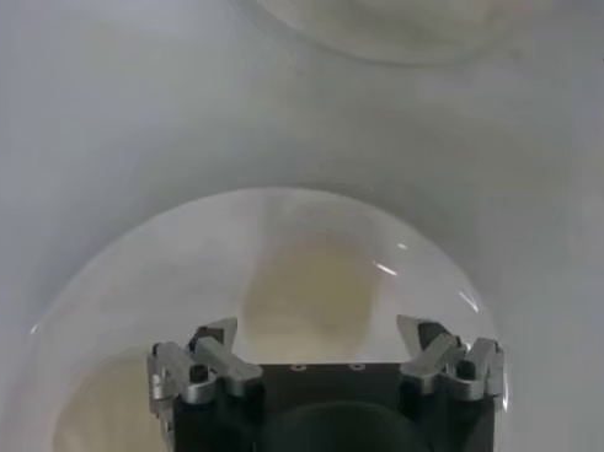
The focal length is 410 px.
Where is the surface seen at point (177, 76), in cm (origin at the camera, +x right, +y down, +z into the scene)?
(-7.8, -9.3, 25.4)

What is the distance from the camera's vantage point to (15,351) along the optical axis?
240 mm

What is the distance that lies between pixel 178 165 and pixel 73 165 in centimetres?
6.2

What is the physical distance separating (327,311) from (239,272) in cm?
6.4

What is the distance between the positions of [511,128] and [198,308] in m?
0.252

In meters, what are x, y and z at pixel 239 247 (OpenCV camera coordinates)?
(-0.039, 0.014, 0.254)

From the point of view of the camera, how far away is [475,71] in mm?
288

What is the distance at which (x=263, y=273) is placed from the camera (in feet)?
0.848

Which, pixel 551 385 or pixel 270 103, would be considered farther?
pixel 551 385

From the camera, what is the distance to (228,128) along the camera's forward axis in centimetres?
25.9

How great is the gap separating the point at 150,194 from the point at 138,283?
5.5cm

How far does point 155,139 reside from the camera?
9.92 inches

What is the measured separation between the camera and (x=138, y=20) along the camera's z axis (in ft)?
0.817

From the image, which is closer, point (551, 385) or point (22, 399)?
point (22, 399)

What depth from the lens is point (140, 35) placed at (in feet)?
0.818

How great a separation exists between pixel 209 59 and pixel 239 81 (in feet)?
0.074

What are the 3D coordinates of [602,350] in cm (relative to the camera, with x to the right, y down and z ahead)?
(23.3, 9.7, 31.1)

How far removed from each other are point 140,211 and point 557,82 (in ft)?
1.013

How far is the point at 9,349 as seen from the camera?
23.9 centimetres

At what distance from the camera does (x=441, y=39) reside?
0.281 m

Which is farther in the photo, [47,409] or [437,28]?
[437,28]
